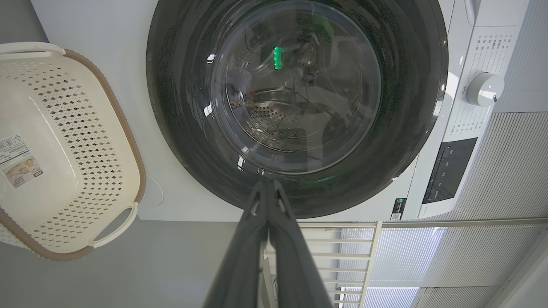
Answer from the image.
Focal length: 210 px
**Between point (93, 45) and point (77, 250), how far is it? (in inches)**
13.1 in

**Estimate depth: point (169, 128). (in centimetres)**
36.2 cm

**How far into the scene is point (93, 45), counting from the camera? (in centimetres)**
34.6 cm

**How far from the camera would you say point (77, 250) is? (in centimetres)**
29.1 cm

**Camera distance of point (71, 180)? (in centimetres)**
40.3 cm

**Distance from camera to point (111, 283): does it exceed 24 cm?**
Yes

